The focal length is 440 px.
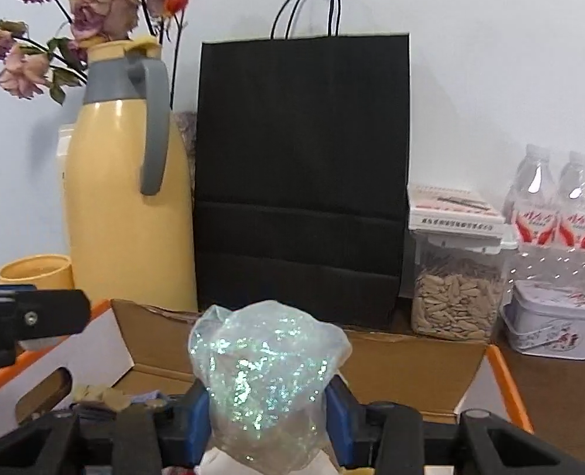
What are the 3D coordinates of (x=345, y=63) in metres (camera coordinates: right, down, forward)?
(0.059, -0.190, 0.445)

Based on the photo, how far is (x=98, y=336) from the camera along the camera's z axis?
341 mm

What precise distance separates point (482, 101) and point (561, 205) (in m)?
0.166

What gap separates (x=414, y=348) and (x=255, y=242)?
26.1 cm

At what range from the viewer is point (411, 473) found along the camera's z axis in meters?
0.064

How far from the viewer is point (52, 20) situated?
2.162 feet

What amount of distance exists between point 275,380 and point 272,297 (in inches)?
16.00

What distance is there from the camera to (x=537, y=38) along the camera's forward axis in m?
0.463

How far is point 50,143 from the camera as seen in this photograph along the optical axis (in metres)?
0.723

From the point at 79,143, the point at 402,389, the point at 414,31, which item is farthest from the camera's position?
the point at 414,31

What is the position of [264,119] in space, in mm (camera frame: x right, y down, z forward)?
(-32, -138, 494)

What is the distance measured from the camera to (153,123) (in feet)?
1.172

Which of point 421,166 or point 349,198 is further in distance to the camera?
point 421,166

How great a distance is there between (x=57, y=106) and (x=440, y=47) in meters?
0.651

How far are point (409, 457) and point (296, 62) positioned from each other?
46.5cm

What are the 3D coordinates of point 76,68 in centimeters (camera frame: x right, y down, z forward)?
(-29.9, -24.7, 52.8)

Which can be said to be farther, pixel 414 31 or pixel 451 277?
pixel 414 31

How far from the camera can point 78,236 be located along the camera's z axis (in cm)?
41.4

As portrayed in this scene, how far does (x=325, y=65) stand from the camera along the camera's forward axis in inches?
17.91

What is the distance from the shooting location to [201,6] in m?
0.580

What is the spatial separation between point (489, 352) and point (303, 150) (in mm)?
295

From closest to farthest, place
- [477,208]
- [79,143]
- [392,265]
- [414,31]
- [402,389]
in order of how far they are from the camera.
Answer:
[402,389] → [79,143] → [477,208] → [392,265] → [414,31]

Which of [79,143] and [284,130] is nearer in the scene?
[79,143]
